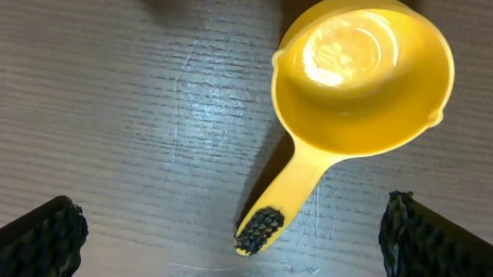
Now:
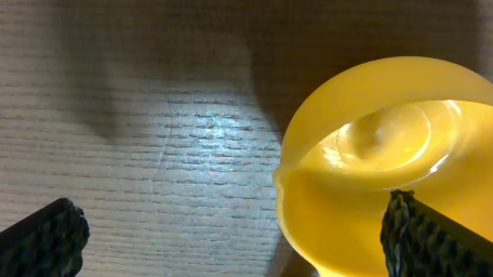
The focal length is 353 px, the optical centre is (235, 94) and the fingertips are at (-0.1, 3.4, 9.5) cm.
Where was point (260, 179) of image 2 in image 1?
[258, 86]
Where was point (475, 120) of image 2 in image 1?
[405, 44]
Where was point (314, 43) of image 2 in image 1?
out of view
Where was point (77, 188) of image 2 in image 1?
[118, 82]
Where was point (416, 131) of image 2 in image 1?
[369, 54]
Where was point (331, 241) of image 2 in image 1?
[305, 124]
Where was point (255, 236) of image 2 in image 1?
[248, 133]
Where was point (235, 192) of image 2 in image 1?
[238, 94]
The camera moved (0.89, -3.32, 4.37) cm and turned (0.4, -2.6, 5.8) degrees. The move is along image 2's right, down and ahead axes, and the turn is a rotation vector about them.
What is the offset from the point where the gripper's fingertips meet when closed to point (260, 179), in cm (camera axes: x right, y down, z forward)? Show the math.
Same point in image 1: (258, 86)
Lens distortion: small
With the camera's turn undone = (258, 86) rotated by (-0.4, 2.6, -5.8) degrees = (273, 85)
Parallax in y = 85 - 179 = -94 px
Pixels from centre = 85 - 94 = -9 px
Depth = (focal length * move down - pixels from centre * move ahead) / parallax = (353 * (-3.32) - (-9) * 4.37) / (-94) = (-1171.96 - (-39.33)) / (-94) = -1132.63 / (-94) = 12.0 cm
Right of the camera = (x - centre x) * depth / focal length = (260 - 235) * 12.0 / 353 = 0.8 cm
Down from the camera = (y - centre y) * depth / focal length = (179 - 94) * 12.0 / 353 = 2.9 cm
From the fingertips = (right, down, depth) - fingertips = (0.8, 2.9, 12.0) - (-0.1, 3.4, 9.5) = (0.9, -0.5, 2.5) cm
Is that point where the fingertips would close? no
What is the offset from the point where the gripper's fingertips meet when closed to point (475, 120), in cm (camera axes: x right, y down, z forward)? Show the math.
Same point in image 1: (405, 44)
Lens distortion: small
With the camera's turn undone = (405, 44) rotated by (-0.4, 2.6, -5.8) degrees = (419, 27)
Parallax in y = 27 - 120 = -93 px
Pixels from centre = 27 - 94 = -67 px
Depth = (focal length * move down - pixels from centre * move ahead) / parallax = (353 * (-3.32) - (-67) * 4.37) / (-93) = (-1171.96 - (-292.79)) / (-93) = -879.17 / (-93) = 9.5 cm
Right of the camera = (x - centre x) * depth / focal length = (475 - 235) * 9.5 / 353 = 6.5 cm
Down from the camera = (y - centre y) * depth / focal length = (120 - 94) * 9.5 / 353 = 0.7 cm
From the fingertips = (right, down, depth) - fingertips = (6.5, 0.7, 9.5) - (-0.1, 3.4, 9.5) = (6.6, -2.7, 0.0) cm
Is that point where the fingertips would close? no
